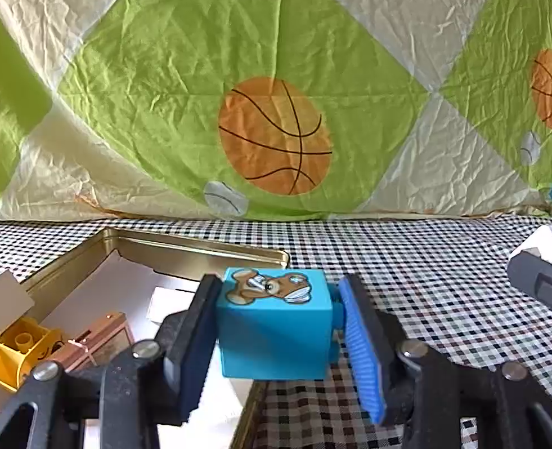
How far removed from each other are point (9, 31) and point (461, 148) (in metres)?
0.73

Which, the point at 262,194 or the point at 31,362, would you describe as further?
the point at 262,194

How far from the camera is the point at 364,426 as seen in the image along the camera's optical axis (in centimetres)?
18.5

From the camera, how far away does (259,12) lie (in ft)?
1.24

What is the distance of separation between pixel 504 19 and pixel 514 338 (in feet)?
1.70

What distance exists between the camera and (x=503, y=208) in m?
0.54

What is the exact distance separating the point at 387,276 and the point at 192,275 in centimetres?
21.3

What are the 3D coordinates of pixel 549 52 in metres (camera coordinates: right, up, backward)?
(0.535, 0.320, -0.446)

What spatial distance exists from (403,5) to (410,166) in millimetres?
245

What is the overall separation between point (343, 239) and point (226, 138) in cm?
20.6

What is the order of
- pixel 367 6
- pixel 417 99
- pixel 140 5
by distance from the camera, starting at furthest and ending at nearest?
pixel 417 99 → pixel 367 6 → pixel 140 5

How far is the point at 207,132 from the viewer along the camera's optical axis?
1.402ft

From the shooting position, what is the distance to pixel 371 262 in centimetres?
40.5

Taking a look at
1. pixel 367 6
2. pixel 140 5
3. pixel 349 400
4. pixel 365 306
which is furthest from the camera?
pixel 367 6

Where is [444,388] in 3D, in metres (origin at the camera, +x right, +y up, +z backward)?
(0.037, -0.038, -0.065)

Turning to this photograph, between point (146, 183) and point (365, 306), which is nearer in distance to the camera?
point (365, 306)

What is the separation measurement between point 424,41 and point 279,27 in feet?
0.72

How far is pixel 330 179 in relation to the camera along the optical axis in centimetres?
47.7

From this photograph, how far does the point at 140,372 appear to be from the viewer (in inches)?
2.85

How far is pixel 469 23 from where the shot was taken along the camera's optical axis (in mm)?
418

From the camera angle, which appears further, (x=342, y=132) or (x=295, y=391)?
(x=342, y=132)

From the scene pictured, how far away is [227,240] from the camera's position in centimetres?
44.2

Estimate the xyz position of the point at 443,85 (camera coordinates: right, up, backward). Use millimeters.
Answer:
(256, 207, -450)
